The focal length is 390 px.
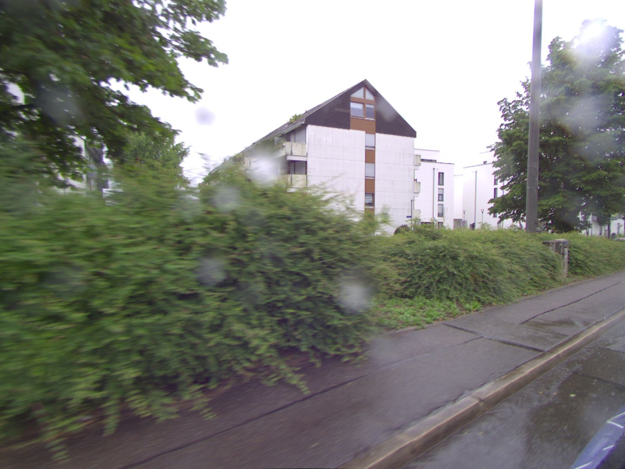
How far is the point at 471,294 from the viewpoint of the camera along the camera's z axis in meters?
7.26

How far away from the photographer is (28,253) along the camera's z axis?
2.44m

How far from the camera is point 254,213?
29456 mm

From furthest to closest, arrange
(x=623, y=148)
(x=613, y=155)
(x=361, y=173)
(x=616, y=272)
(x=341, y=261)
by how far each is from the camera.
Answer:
1. (x=361, y=173)
2. (x=613, y=155)
3. (x=623, y=148)
4. (x=616, y=272)
5. (x=341, y=261)

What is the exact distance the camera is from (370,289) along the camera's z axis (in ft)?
25.6

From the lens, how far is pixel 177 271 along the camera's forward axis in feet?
10.2

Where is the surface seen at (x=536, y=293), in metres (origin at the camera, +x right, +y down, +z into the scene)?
(4.81, 1.21, 8.39)

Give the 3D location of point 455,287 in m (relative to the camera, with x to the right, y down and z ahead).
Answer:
(2.59, 0.92, 7.08)

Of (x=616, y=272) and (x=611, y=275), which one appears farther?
(x=616, y=272)

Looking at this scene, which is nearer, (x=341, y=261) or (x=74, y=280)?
(x=74, y=280)

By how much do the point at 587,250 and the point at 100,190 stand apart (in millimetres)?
14633

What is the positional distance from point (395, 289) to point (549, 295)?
3.46 meters

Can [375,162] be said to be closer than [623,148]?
No

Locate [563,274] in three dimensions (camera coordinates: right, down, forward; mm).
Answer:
(7138, 1098, 11126)

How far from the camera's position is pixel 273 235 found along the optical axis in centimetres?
380

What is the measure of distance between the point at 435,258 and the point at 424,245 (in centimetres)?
41

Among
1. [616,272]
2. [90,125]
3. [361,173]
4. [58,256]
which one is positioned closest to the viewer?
[58,256]

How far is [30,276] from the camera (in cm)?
256

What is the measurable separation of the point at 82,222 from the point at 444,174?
77045mm

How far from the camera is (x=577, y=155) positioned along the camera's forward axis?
21.6 metres

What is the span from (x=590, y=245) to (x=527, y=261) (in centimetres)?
614

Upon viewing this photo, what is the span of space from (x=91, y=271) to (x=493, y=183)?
79.2 meters

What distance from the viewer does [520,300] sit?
7.50m
